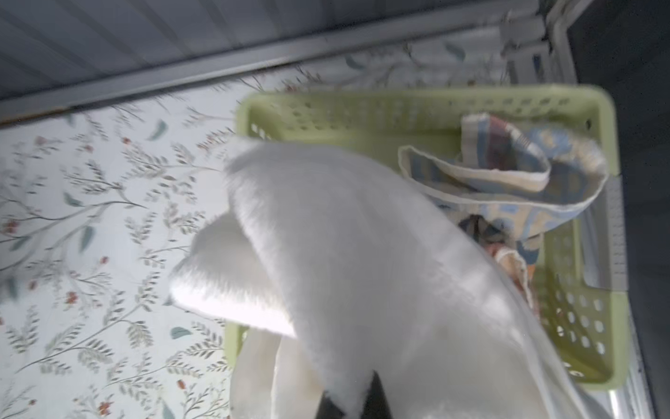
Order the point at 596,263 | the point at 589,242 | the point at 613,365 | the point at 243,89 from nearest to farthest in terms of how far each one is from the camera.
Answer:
the point at 613,365 < the point at 596,263 < the point at 589,242 < the point at 243,89

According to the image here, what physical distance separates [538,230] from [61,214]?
481mm

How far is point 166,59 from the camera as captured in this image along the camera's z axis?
0.39 meters

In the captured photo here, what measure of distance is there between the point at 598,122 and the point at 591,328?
14.9cm

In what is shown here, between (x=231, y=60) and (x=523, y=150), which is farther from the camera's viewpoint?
(x=231, y=60)

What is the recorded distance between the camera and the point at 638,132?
0.28 metres

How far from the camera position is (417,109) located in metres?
0.27

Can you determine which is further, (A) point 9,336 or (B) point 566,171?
(A) point 9,336

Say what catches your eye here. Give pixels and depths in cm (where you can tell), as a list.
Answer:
- plain white towel (385, 275)
- green basket (599, 324): 22.9 cm

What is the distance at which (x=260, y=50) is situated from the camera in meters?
0.37

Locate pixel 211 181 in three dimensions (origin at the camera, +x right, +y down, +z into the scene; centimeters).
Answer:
(-13.2, -2.9, 35.2)

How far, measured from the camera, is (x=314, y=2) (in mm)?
325

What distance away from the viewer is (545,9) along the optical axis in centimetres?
33.6

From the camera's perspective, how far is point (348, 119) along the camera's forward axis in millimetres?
293

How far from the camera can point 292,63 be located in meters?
0.36

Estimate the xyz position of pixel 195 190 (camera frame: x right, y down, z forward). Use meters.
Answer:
(-0.149, -0.020, 0.354)

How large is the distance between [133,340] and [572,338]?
0.42 meters

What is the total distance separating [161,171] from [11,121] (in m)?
0.20
